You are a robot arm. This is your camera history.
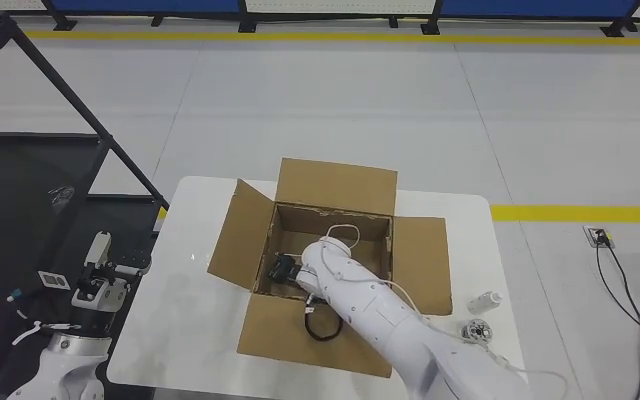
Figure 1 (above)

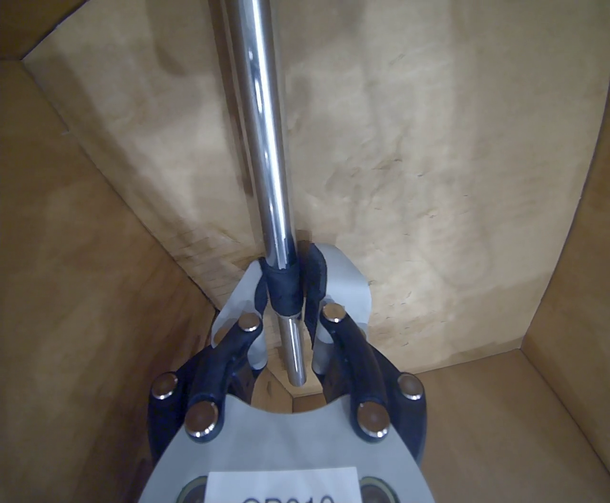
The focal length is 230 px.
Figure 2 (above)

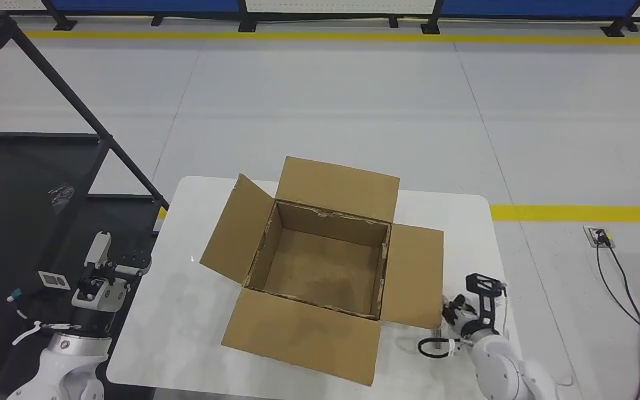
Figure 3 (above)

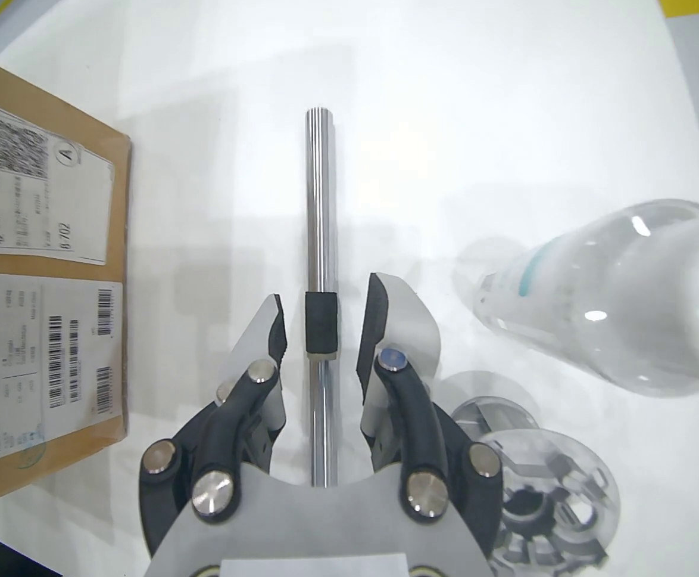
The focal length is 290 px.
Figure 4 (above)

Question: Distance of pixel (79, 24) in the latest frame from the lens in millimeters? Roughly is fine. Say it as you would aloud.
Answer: Two hundred thirty-three millimetres.

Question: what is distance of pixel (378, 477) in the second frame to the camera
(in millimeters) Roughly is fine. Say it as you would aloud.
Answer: Fifty-five millimetres.

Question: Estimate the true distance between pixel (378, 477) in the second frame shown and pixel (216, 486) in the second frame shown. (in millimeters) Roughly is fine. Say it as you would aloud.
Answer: Thirty-nine millimetres.

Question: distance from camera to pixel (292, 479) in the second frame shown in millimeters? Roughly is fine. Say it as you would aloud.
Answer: Fifty-three millimetres.

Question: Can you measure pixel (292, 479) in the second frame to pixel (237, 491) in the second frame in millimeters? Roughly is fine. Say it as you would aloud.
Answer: Thirteen millimetres.

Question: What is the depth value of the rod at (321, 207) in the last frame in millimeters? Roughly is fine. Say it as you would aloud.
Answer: One hundred sixty-four millimetres.

